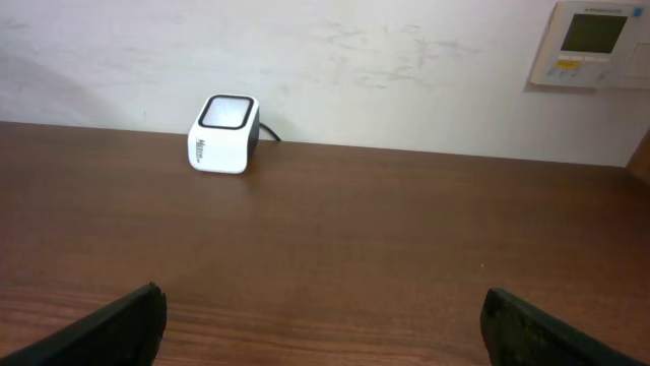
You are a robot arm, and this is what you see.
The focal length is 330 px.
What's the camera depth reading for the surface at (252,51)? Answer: About 567 millimetres from the camera.
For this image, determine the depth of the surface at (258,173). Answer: Its depth is about 517 millimetres.
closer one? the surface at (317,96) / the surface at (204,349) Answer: The surface at (204,349) is closest.
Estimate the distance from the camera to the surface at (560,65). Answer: I'd estimate 565 millimetres.
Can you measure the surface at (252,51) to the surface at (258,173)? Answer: I get 219 millimetres.
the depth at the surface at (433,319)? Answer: Approximately 295 millimetres.
